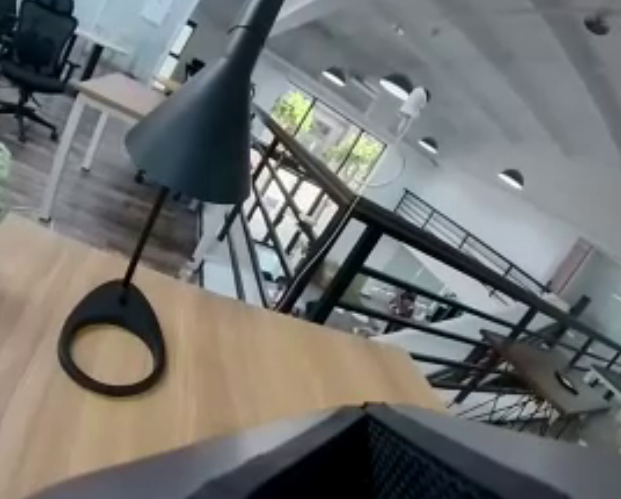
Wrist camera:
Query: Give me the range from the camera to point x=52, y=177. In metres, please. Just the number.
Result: 1.62
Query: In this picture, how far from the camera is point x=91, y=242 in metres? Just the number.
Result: 1.84
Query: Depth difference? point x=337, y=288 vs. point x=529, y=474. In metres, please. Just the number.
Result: 1.30
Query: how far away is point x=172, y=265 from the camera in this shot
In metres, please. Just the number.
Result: 2.10
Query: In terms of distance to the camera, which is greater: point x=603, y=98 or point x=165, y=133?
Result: point x=603, y=98
